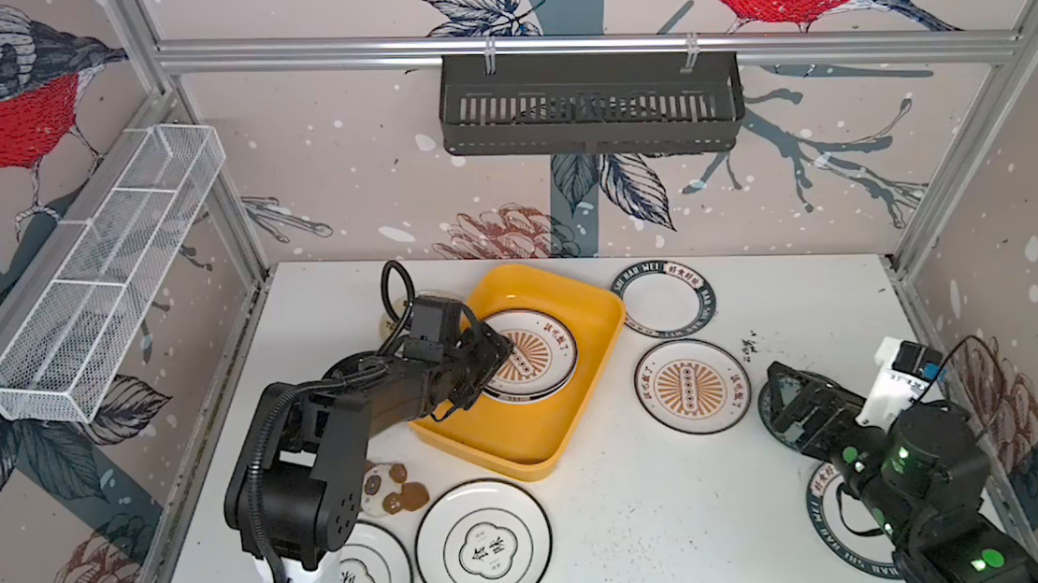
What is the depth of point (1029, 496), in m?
0.961
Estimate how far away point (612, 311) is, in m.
1.091
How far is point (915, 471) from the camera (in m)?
0.543
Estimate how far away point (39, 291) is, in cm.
70.8
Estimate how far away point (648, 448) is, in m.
0.998
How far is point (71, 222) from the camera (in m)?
0.777
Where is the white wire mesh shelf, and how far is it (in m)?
(85, 323), 0.745 m
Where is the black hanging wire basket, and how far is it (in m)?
(597, 104), 1.064 m
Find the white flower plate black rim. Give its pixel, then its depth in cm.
(483, 544), 89.3 cm
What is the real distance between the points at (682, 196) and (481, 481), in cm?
59.4
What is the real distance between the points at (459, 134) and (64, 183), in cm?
47.7
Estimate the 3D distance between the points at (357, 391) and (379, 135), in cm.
57.9
